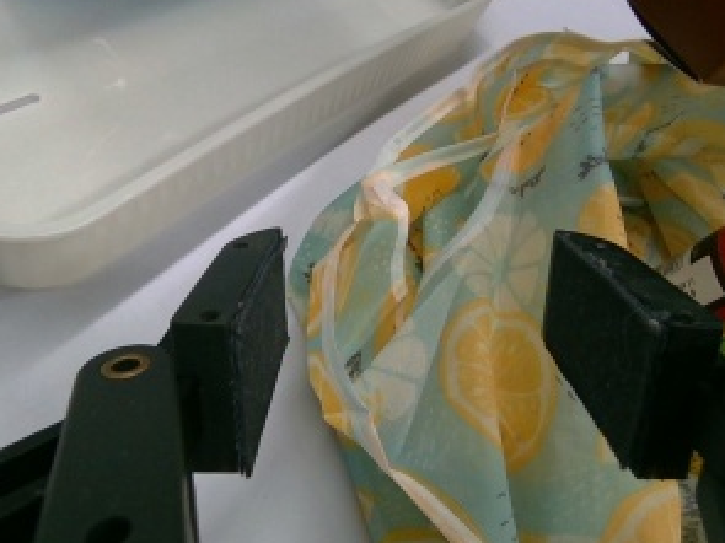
<question>In this picture, how far from the camera is the lemon-print bag located at (458, 337) in m? Reply in plain English.</question>
<answer>About 0.154m from the camera.</answer>
<question>what is distance of the spot at (254, 126) to the camera
Measure in m. Reply in plain English.</question>
<answer>Roughly 0.181m.</answer>
<question>Depth-wise, the spot at (168, 57) or the spot at (23, 401): which comes first? Reply in plain English.</question>
<answer>I'd say the spot at (23, 401).</answer>
<question>Can you tell how far the spot at (482, 3) is from the camera in m? Reply in plain English.</question>
<answer>0.297m from the camera.</answer>
<question>At what distance from the camera does the spot at (586, 87) appear in m? Reply in plain English.</question>
<answer>Close to 0.176m.</answer>
<question>What depth does the camera see the spot at (379, 143) at in m? Reply in plain English.</question>
<answer>0.254m.</answer>
